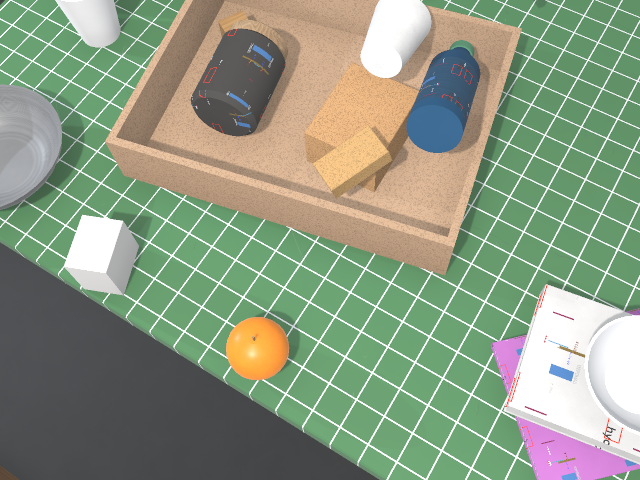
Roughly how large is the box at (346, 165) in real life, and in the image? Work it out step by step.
Real size ≈ 7.4 cm
Opposite edges: (324, 181), (381, 142)
Size in the image = √((381 - 324)² + (181 - 142)²) = 69 px
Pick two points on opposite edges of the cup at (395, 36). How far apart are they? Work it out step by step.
Real size ≈ 5.9 cm
Opposite edges: (369, 28), (418, 44)
Size in the image = √((418 - 369)² + (44 - 28)²) = 52 px
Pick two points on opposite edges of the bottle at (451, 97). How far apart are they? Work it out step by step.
Real size ≈ 5.7 cm
Opposite edges: (420, 87), (471, 104)
Size in the image = √((471 - 420)² + (104 - 87)²) = 54 px
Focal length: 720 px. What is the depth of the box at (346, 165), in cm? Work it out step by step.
Distance = focal length · real size / size in the image = 720 · 7.4 / 69 = 77.2 cm
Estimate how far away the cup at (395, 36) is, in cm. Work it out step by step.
Distance = focal length · real size / size in the image = 720 · 5.9 / 52 = 81.7 cm
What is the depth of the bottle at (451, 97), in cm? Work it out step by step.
Distance = focal length · real size / size in the image = 720 · 5.7 / 54 = 76.0 cm
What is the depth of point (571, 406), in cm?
69.7
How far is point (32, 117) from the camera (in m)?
0.888
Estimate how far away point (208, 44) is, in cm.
94.7
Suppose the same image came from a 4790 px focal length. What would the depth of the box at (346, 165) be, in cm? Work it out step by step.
Distance = focal length · real size / size in the image = 4790 · 7.4 / 69 = 513.7 cm
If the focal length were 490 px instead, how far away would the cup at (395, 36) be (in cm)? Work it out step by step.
Distance = focal length · real size / size in the image = 490 · 5.9 / 52 = 55.6 cm
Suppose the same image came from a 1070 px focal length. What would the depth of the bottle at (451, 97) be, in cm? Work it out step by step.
Distance = focal length · real size / size in the image = 1070 · 5.7 / 54 = 112.9 cm
